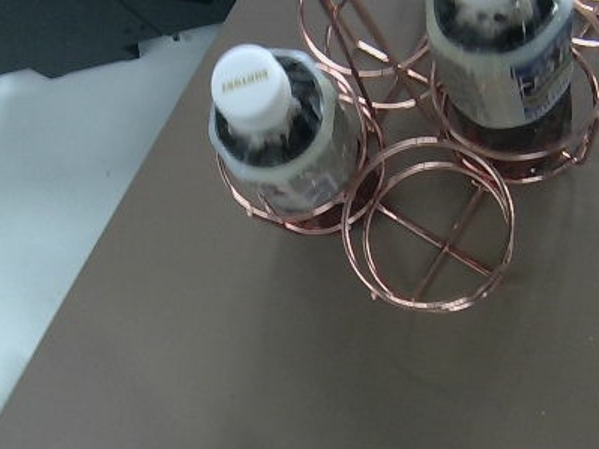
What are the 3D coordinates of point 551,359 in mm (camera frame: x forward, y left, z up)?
(425, -154, -83)

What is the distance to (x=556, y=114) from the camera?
39.7 centimetres

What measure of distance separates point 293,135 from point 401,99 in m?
0.13

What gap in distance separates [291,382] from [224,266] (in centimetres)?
9.3

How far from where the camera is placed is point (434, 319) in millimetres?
446

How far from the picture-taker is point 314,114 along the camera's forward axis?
370 millimetres

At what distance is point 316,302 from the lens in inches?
18.39

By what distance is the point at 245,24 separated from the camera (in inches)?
20.20

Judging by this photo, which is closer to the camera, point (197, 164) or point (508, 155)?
point (508, 155)

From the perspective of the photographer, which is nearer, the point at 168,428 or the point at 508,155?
the point at 508,155

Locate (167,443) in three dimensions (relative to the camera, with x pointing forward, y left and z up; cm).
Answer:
(47.8, 9.2, -15.2)

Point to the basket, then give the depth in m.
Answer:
(437,232), 0.454 m

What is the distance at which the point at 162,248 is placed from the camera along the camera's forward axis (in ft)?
1.65

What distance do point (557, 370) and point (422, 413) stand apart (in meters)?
0.09

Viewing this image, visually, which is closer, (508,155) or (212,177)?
(508,155)

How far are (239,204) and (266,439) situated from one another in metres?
0.16

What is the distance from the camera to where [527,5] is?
0.31m

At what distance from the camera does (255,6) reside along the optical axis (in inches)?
20.20
